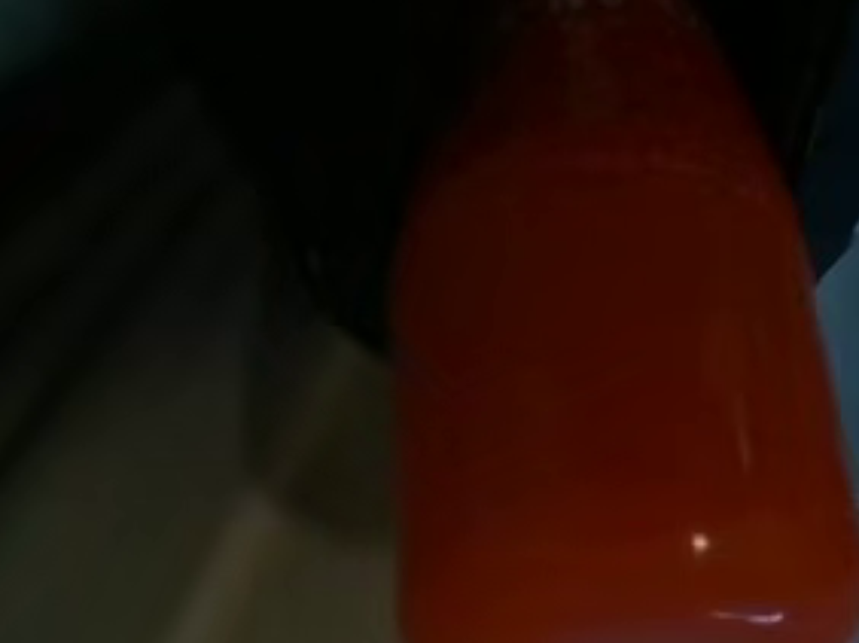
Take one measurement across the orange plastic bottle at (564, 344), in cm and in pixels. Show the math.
Actual span: about 2.3 cm
Endpoints: (396, 364), (811, 316)
Span in the image = sqrt((811 - 396)^2 + (364 - 316)^2) = 418 px
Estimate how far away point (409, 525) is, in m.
0.065
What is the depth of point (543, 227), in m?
0.062
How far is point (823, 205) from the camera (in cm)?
7.7
